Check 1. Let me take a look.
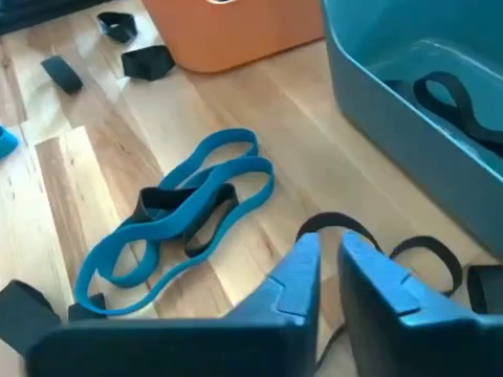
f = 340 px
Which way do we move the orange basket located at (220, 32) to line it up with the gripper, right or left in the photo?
Right.

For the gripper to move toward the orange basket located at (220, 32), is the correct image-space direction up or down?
Up.

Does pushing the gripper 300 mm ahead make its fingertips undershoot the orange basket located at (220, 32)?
Nope.

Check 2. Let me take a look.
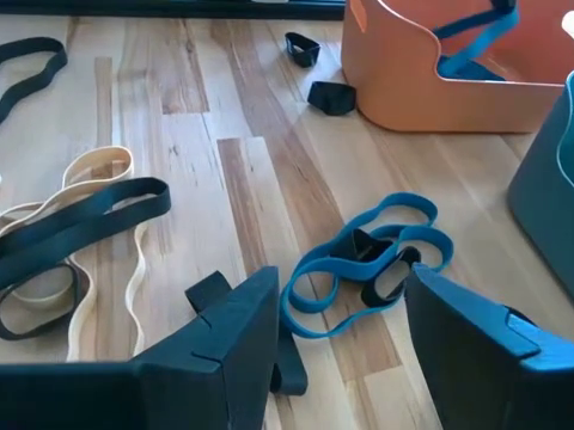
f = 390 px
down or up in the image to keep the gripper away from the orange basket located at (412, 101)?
Down.

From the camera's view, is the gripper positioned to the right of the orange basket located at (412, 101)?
Nope.

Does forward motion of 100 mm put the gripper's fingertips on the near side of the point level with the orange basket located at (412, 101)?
Yep.

